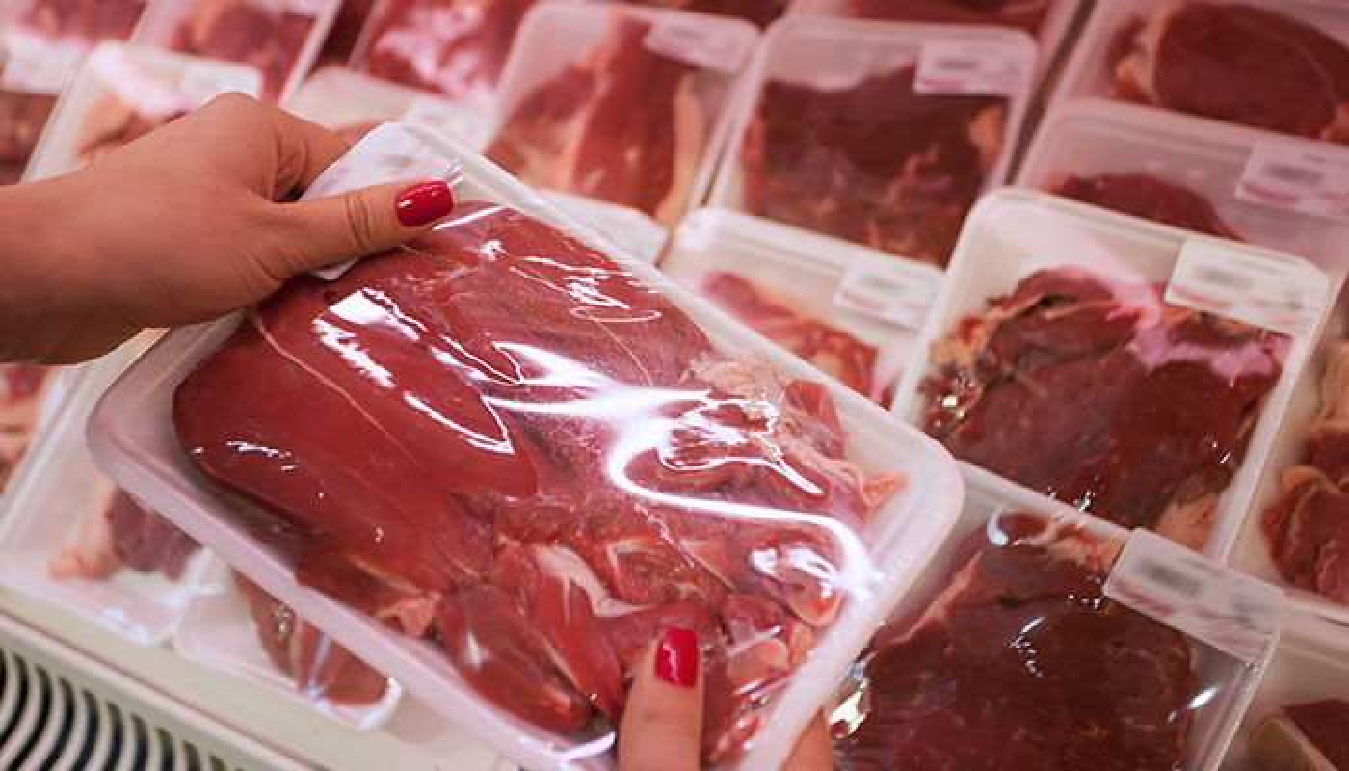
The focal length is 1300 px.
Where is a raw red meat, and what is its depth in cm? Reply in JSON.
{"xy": [532, 465], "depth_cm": 40.4}
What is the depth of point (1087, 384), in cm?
52.3
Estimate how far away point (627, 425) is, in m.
0.414
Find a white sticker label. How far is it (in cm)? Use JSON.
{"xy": [1195, 596], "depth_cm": 43.9}
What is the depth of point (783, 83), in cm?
68.7
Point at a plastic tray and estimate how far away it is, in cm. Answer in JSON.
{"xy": [1101, 251], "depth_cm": 56.6}
